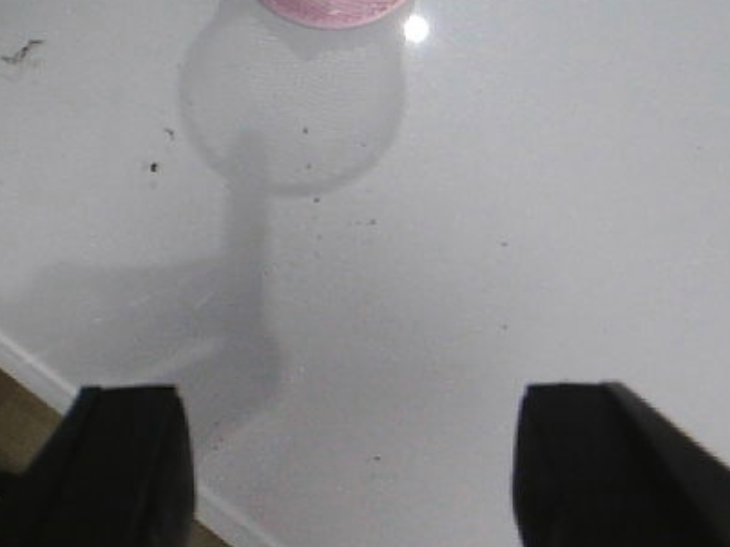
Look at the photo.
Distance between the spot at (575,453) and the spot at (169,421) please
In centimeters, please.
Just about 4.6 centimeters.
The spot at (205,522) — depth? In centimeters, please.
Its depth is about 31.1 centimeters.
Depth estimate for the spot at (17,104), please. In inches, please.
Maybe 13.8 inches.
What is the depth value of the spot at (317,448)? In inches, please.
12.6 inches from the camera.
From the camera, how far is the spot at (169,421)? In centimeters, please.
Roughly 10.3 centimeters from the viewpoint.
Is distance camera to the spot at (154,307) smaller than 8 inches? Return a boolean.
false
